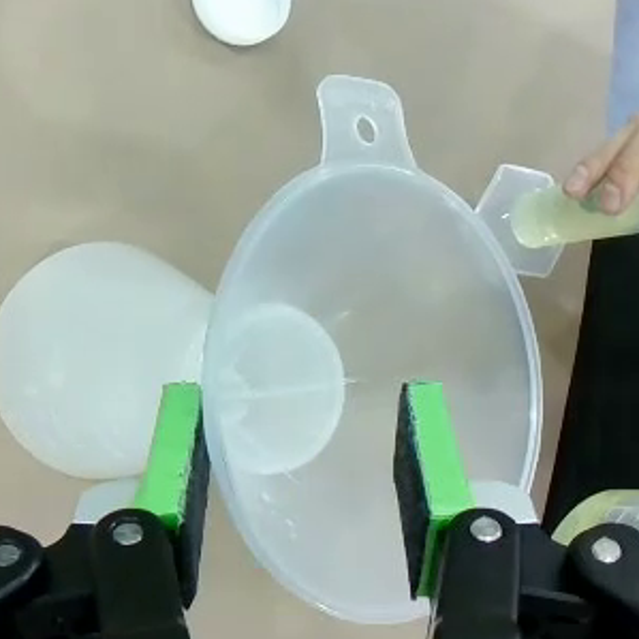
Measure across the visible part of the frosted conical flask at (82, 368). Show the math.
Actual span: about 10.8 cm
Opposite edges: (31, 454), (151, 255)
Span in pixels = sqrt((151 - 31)^2 + (454 - 255)^2) = 232 px
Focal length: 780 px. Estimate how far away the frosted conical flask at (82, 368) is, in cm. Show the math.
Distance from the camera = focal length * actual span / span in pixels = 780 * 10.8 / 232 = 36.3 cm
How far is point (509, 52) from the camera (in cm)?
49.8
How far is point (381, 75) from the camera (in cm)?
44.2
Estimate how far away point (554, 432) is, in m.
0.480
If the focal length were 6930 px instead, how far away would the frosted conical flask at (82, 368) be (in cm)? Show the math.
Distance from the camera = focal length * actual span / span in pixels = 6930 * 10.8 / 232 = 322.6 cm
